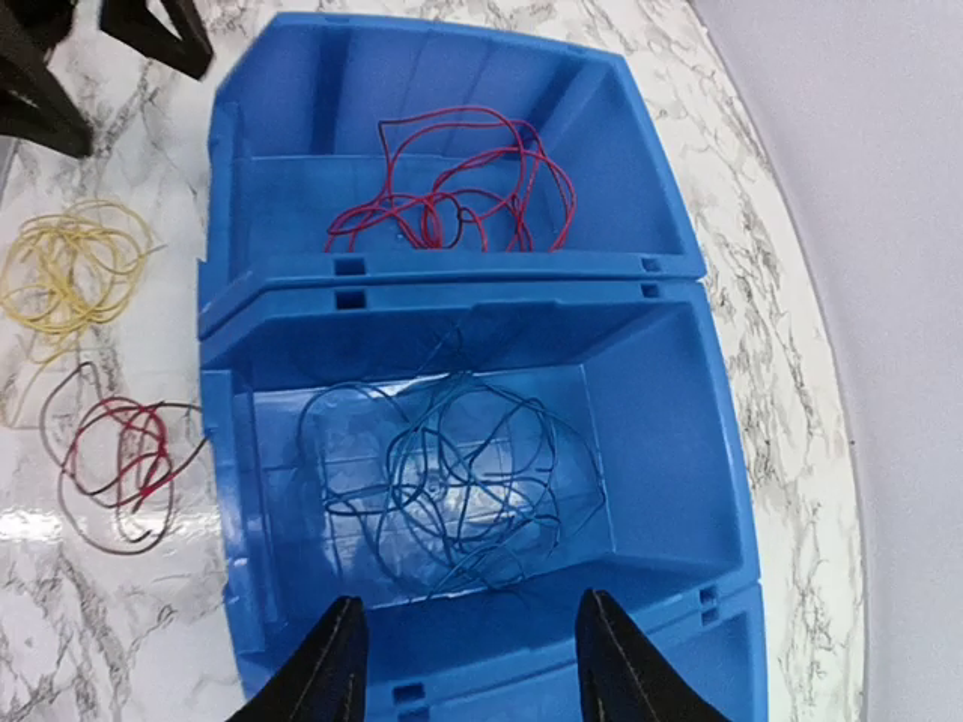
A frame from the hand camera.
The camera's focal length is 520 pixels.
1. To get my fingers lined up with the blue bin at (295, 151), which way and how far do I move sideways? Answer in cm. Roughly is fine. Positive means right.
-11
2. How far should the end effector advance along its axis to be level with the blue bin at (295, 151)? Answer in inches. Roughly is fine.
11
